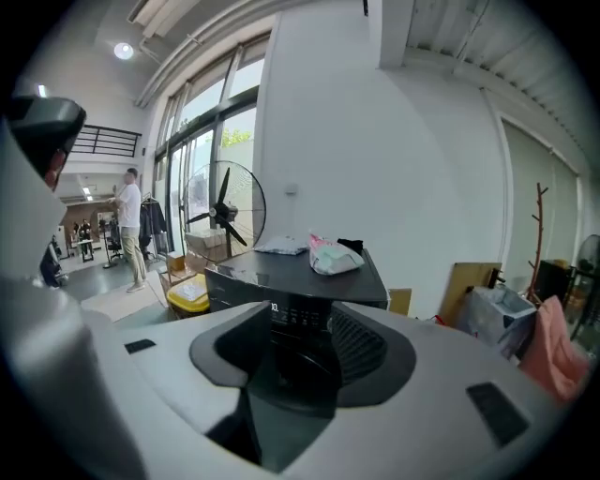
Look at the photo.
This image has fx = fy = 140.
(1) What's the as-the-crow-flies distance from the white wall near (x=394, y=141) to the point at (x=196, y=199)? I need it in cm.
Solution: 290.6 cm
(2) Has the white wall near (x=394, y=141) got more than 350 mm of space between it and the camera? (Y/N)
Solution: Y
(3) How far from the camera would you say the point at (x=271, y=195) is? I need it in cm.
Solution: 129.1 cm
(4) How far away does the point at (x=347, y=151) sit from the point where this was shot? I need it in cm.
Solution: 100.8 cm
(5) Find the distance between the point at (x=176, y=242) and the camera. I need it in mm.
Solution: 2669 mm
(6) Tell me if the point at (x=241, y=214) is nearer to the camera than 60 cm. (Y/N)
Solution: N
